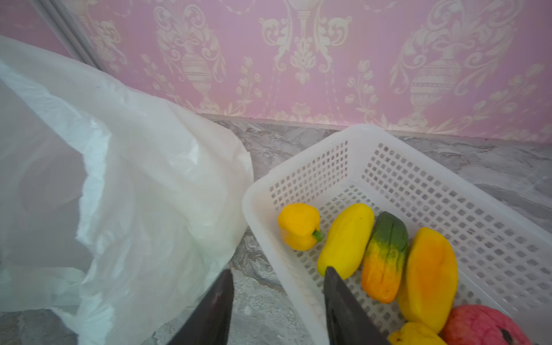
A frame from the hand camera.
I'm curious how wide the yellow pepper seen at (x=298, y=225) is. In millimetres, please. 60 millimetres.
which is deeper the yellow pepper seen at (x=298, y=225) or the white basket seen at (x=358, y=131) The white basket.
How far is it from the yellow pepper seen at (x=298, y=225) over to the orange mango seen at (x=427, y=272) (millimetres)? 170 millimetres.
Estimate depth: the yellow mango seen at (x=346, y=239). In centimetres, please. 27.4 centimetres.
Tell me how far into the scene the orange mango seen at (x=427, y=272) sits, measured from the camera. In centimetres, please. 24.6 centimetres.
